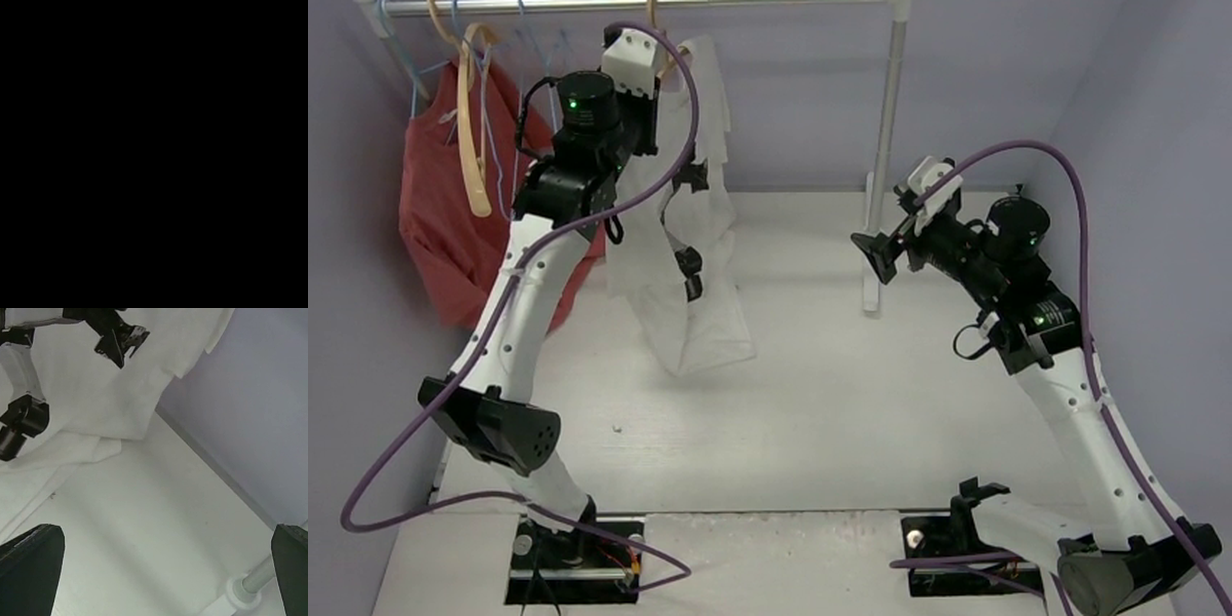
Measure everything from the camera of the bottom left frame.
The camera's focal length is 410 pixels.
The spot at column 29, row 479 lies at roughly 58.3 cm from the camera.
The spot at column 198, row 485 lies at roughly 68.2 cm from the camera.
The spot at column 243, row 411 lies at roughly 65.9 cm from the camera.
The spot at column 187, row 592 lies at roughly 55.8 cm from the camera.
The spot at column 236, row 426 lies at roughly 68.2 cm from the camera.
